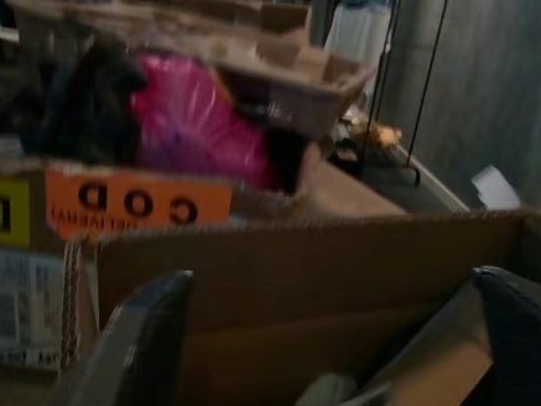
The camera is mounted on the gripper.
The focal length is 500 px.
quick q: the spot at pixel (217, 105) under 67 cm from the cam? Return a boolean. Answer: True
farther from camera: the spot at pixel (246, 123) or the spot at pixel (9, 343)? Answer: The spot at pixel (246, 123).
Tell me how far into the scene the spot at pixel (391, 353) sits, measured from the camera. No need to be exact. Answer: Around 26 cm.
